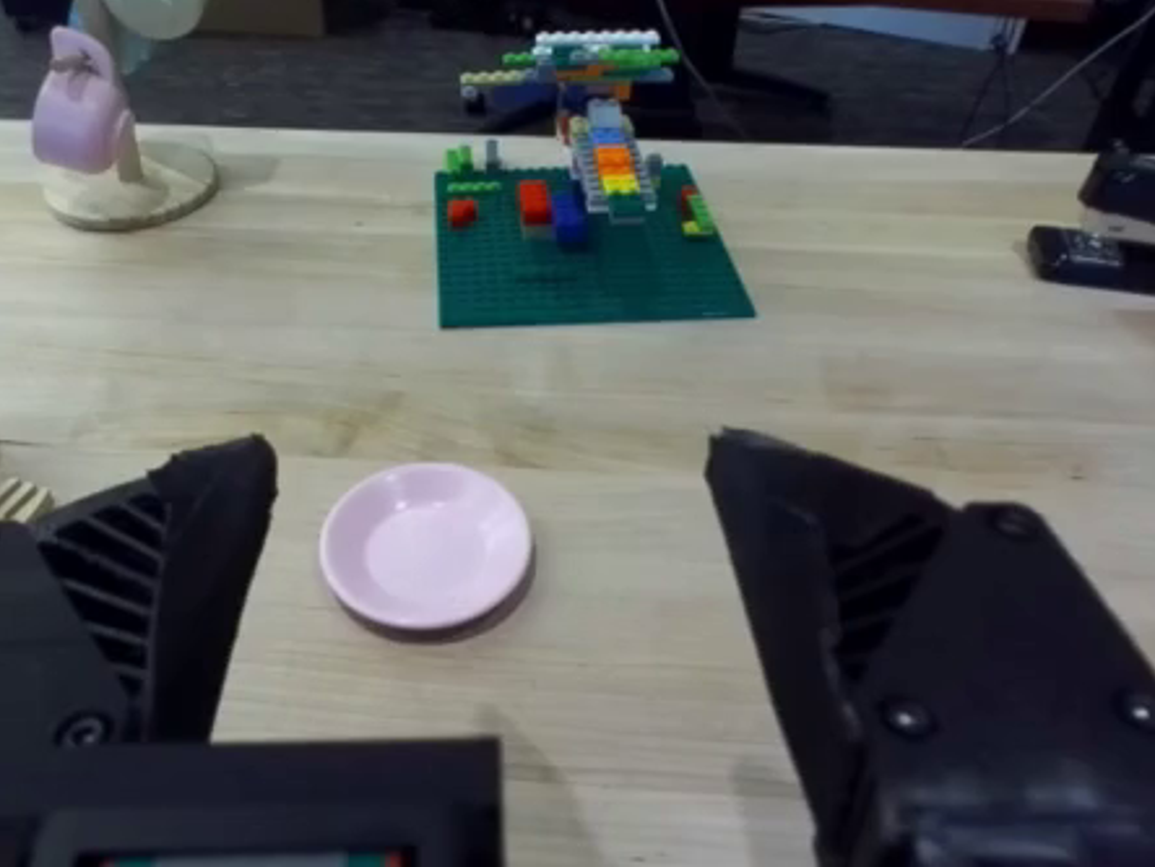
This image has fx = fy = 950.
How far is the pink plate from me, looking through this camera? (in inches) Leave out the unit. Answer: 14.2
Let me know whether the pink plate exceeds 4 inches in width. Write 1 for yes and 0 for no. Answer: 0
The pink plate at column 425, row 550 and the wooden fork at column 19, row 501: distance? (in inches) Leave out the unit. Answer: 6.6
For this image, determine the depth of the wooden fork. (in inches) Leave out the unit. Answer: 15.1
